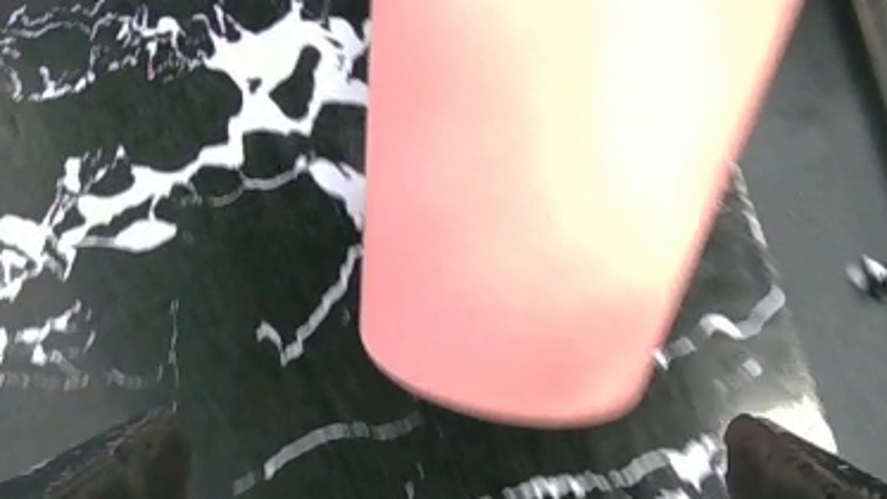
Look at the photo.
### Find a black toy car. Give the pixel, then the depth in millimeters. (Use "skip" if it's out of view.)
skip

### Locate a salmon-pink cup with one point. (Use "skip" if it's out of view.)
<579, 70>

